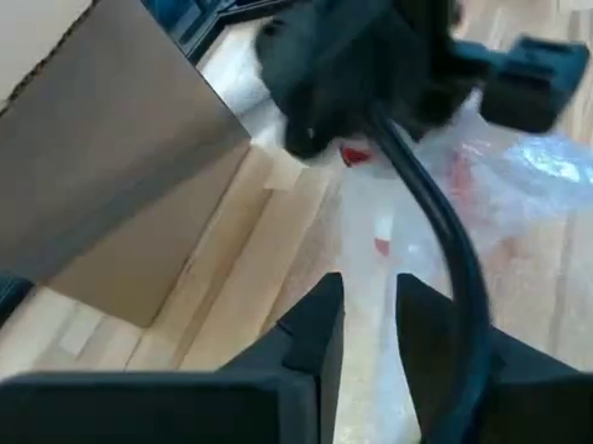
Query: Length of the straight line joining pixel column 78, row 130 and pixel column 538, row 83?
[A] 340 millimeters
[B] 226 millimeters
[C] 100 millimeters
[D] 151 millimeters
Result: A
Query: How far into the scene is pixel column 230, row 162, counting from the camera?
[A] 225 millimeters
[B] 103 millimeters
[C] 495 millimeters
[D] 47 millimeters
Result: C
Query: Is pixel column 418, row 358 nearer the camera than pixel column 538, row 83, or is it the reverse?
[A] pixel column 418, row 358
[B] pixel column 538, row 83
Result: A
Query: depth from camera for pixel column 72, row 104
[A] 198 millimeters
[B] 342 millimeters
Result: B
Query: distance from pixel column 253, row 220 to pixel column 418, row 358?
[A] 660 millimeters
[B] 369 millimeters
[C] 2116 millimeters
[D] 1182 millimeters
Result: B
